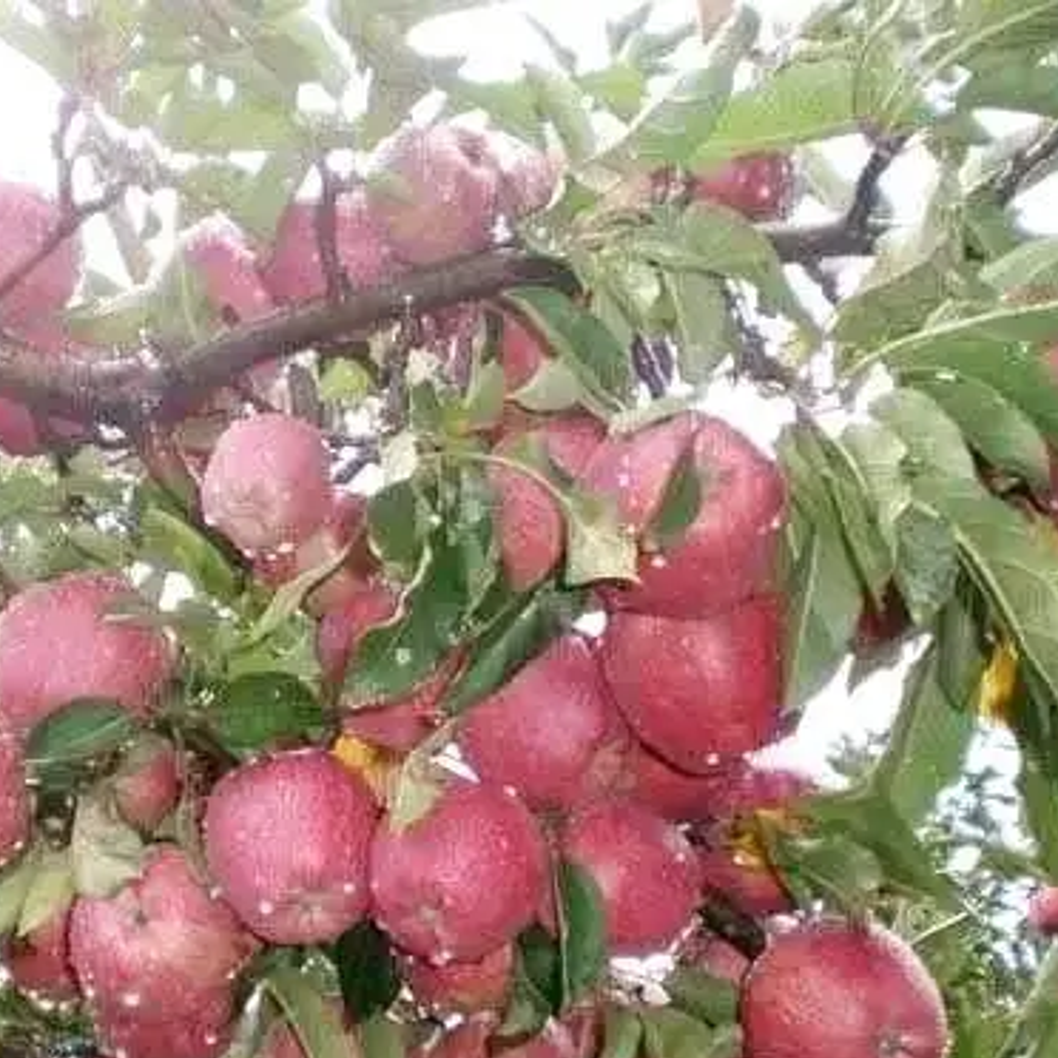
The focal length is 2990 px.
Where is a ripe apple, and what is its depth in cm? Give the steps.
Pixel: (718, 519)
Endpoints: (661, 422), (726, 610)
Apparent span = √((726 − 661)² + (610 − 422)²) = 199 px
Actual span ≈ 6.7 cm
Distance from the camera = focal length × actual span ÷ apparent span = 2990 × 6.7 ÷ 199 = 100.7 cm
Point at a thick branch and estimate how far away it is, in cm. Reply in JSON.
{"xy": [211, 356], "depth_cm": 114.7}
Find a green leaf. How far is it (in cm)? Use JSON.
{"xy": [1025, 598], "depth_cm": 102.5}
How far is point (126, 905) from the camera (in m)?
1.12
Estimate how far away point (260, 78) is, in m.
1.13
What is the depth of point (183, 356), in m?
1.16
